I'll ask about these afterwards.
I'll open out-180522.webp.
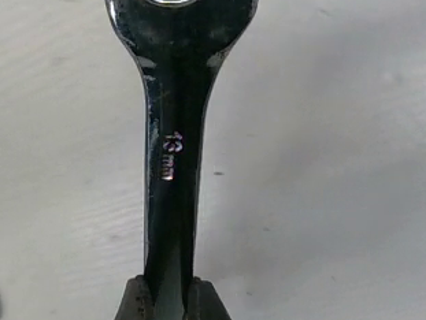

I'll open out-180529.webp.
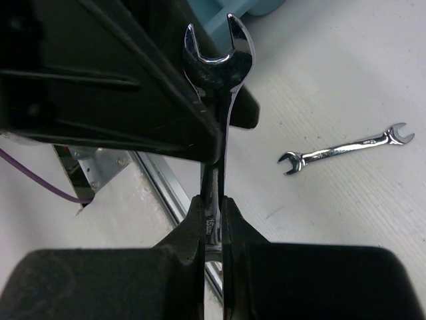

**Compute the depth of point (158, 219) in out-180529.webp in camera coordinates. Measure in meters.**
0.375

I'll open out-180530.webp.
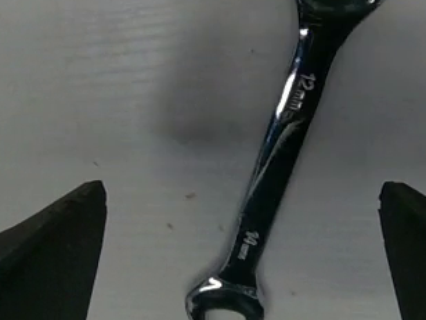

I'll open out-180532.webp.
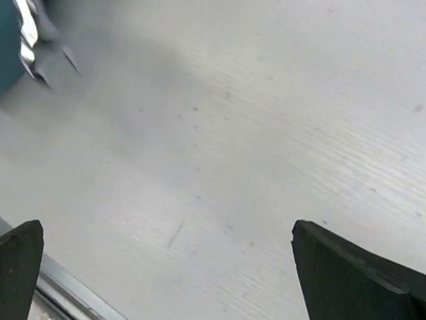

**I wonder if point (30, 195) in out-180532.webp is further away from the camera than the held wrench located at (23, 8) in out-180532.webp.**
Yes.

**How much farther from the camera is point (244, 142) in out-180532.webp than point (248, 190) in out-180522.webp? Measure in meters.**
0.143

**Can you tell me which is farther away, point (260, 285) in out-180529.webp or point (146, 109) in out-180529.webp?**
point (146, 109) in out-180529.webp

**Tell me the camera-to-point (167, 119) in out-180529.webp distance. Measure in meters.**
0.095

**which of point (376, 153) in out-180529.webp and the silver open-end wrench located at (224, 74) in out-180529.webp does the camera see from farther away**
point (376, 153) in out-180529.webp

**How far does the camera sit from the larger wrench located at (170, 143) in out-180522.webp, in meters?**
0.116

